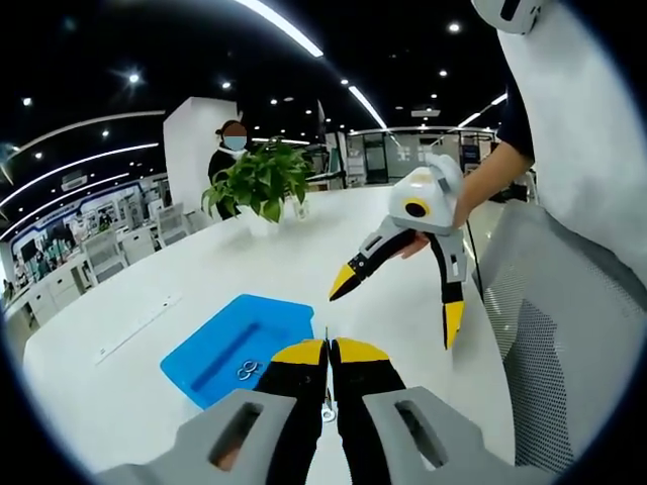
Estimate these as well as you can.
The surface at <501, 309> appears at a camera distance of 0.231 metres.
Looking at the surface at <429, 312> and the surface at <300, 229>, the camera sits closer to the surface at <429, 312>.
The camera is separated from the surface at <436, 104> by 4.082 metres.
